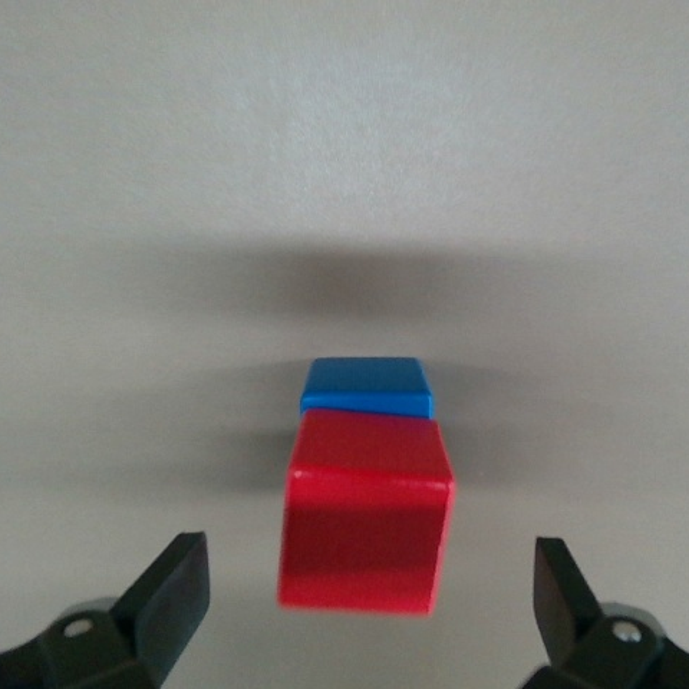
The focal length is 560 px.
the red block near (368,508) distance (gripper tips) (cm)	1.2
